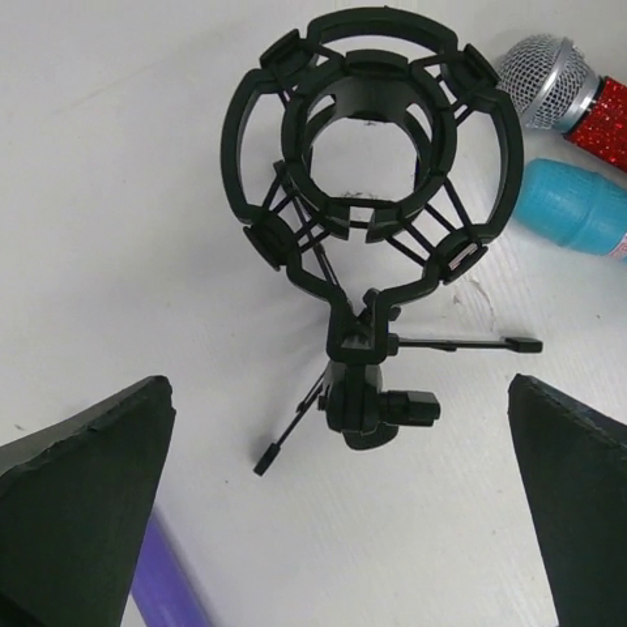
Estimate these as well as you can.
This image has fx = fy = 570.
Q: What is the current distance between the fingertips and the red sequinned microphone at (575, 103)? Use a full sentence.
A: Right now, the red sequinned microphone at (575, 103) is 24.0cm from the gripper tips.
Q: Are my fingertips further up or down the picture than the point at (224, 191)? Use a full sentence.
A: The fingertips are further down in the picture.
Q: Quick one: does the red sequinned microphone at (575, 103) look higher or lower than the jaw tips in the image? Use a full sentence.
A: In the image, the red sequinned microphone at (575, 103) appears higher than the jaw tips.
